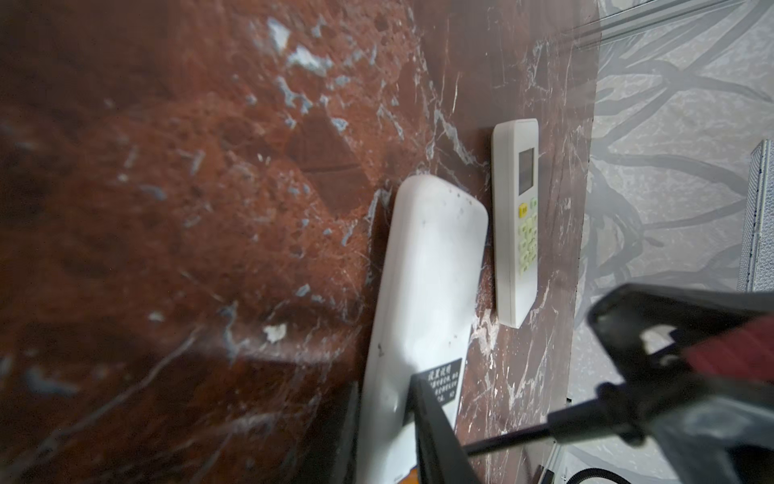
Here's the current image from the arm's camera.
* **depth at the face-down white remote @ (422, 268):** 4 inches
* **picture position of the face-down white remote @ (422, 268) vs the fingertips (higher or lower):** Higher
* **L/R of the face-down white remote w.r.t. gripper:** Right
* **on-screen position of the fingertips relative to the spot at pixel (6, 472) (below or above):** Above
